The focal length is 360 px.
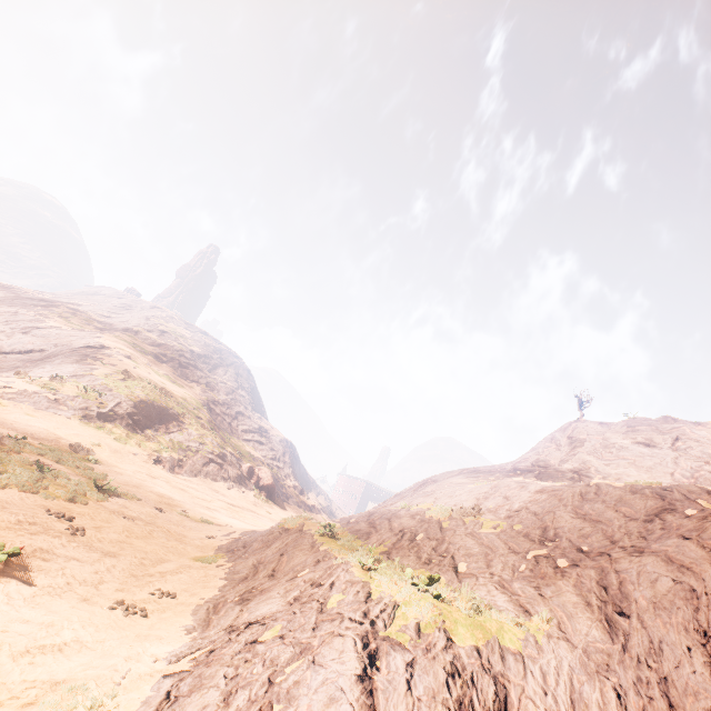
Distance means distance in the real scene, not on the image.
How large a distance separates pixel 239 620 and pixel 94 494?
34.8 feet

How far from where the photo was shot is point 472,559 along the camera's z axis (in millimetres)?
9930

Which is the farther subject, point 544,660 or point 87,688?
point 544,660

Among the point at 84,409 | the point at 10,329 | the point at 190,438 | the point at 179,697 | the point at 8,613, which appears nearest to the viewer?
the point at 179,697

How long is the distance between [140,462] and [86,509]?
1469 centimetres

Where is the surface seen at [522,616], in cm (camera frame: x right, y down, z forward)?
(346, 538, 735)

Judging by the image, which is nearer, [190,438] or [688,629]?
[688,629]

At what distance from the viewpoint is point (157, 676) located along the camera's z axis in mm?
5348

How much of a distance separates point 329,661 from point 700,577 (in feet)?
26.0

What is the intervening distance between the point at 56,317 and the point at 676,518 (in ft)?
224

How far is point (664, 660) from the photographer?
655cm

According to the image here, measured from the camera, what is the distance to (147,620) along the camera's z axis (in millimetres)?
7199

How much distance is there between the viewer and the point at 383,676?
16.3ft

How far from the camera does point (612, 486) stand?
12695mm

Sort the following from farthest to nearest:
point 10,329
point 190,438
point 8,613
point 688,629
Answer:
point 10,329
point 190,438
point 688,629
point 8,613

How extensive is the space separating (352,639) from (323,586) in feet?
6.20

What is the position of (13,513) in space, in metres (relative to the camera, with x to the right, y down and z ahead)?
(-8.99, 4.16, 9.35)

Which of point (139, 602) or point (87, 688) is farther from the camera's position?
point (139, 602)

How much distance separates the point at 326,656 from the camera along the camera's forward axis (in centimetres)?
531

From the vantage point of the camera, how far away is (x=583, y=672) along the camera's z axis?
20.5 feet

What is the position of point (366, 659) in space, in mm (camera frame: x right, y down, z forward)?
(154, 4440, 5195)

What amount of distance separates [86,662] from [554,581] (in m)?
9.29

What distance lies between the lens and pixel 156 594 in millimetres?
8336
